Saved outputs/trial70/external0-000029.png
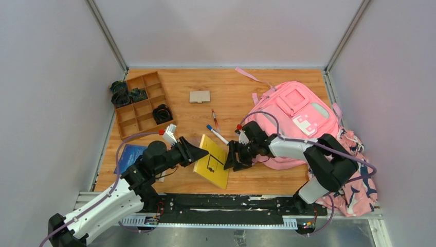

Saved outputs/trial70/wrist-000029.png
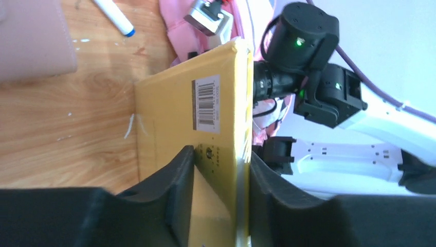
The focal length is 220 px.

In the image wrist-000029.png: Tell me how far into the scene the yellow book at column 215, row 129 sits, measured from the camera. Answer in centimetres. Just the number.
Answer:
11.8
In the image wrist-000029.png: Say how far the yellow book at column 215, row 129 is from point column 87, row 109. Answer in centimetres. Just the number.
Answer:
18.1
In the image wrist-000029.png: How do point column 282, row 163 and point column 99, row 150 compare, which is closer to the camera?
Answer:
point column 99, row 150
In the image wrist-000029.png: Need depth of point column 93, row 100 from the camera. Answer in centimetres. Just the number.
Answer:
23.8
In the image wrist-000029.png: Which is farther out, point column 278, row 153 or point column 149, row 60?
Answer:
point column 278, row 153
